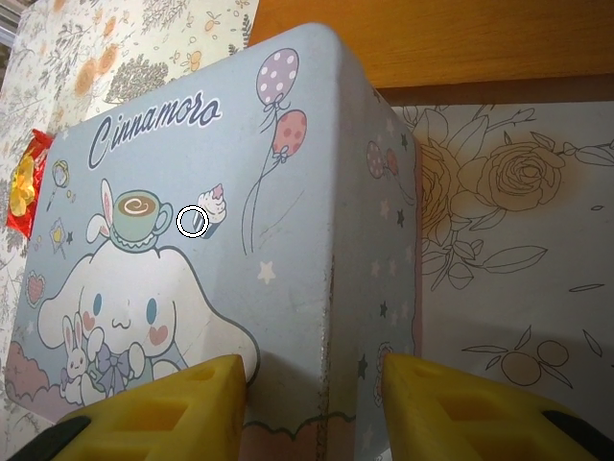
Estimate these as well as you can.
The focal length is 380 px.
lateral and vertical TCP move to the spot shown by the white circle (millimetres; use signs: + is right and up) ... (-36, 27)
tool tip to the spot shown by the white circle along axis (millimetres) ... 32
